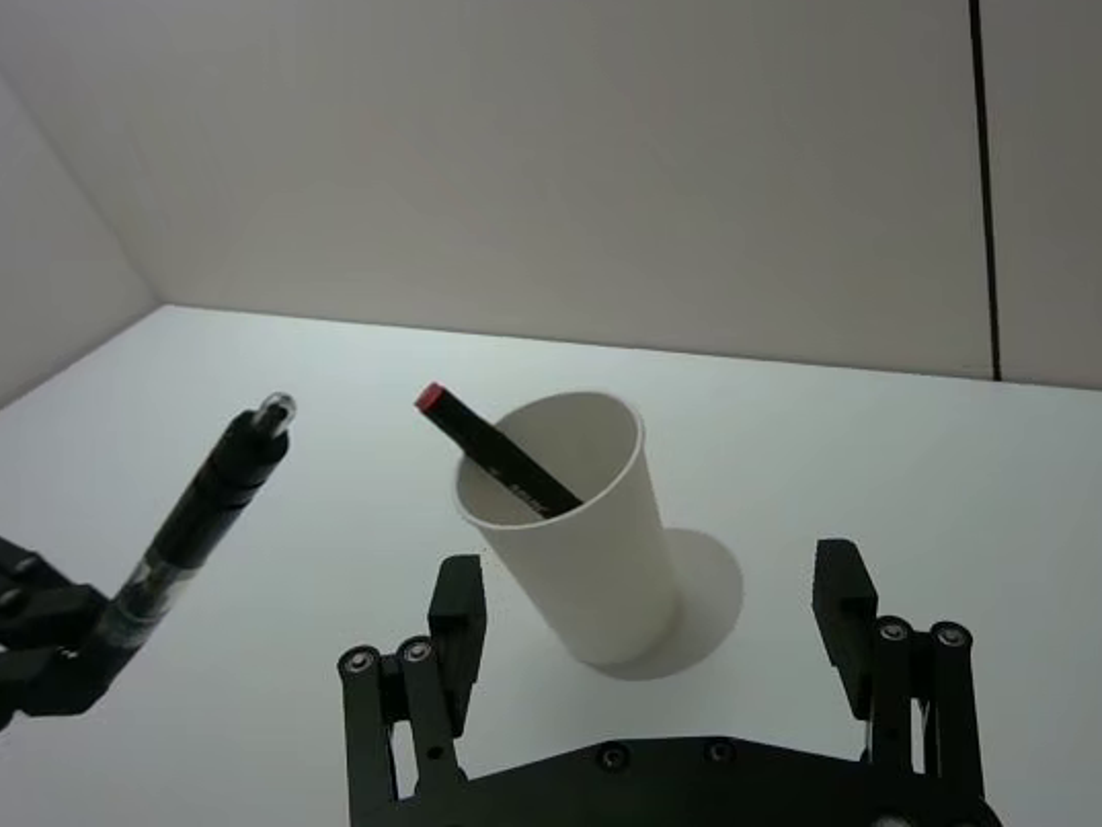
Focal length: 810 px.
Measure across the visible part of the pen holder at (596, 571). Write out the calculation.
Real size ≈ 13.1 cm
Opposite edges: (537, 401), (592, 664)
Size in pixels = √((592 − 537)² + (664 − 401)²) = 269 px
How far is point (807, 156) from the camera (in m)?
0.451
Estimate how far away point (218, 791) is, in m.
0.406
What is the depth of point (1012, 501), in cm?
41.1
